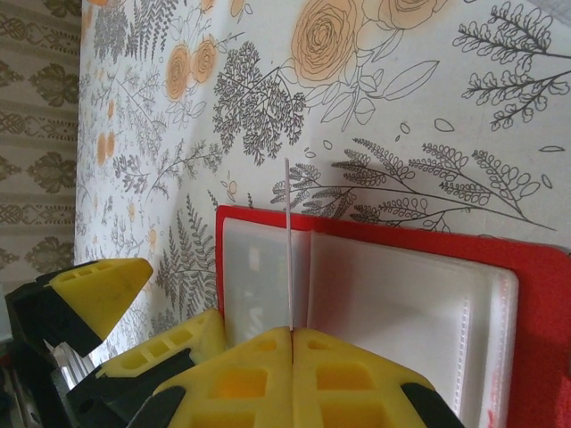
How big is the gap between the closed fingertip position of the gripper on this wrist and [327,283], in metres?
0.04

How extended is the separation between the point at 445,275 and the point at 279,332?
5.0 centimetres

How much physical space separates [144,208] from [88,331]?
107mm

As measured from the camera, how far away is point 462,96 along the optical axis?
10.2 centimetres

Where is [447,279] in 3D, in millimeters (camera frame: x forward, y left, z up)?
(99, -45, -19)

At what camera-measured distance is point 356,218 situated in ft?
0.43

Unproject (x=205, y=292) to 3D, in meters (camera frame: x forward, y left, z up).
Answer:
(0.218, 0.052, -0.049)

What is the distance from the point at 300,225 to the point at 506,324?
0.08 meters

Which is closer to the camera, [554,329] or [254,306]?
[554,329]

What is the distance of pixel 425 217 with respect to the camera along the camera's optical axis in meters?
0.11

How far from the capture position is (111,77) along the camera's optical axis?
0.38 m

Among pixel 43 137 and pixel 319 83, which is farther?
pixel 43 137

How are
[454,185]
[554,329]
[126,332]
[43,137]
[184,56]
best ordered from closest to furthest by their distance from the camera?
[554,329] → [454,185] → [184,56] → [126,332] → [43,137]

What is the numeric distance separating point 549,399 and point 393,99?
9.5cm

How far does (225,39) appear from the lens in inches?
7.97

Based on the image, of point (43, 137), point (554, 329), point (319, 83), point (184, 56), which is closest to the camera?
point (554, 329)

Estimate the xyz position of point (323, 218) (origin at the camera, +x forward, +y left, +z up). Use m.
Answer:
(0.139, -0.014, -0.002)

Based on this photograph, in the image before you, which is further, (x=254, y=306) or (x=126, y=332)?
(x=126, y=332)

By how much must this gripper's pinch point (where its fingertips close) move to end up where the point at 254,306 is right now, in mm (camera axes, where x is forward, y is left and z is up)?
(71, 17, -8)

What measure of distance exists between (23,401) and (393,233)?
0.17 meters

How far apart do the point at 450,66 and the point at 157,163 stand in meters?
0.23

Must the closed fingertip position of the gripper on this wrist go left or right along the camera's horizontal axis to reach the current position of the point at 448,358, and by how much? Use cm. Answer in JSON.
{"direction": "right", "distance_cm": 4.4}

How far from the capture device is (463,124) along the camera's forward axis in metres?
0.10

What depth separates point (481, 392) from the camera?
0.09m

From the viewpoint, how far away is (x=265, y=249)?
15.4 centimetres

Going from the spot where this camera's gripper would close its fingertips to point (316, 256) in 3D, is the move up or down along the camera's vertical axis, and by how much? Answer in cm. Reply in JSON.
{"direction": "up", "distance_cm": 1.9}

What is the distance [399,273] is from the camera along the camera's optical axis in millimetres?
110
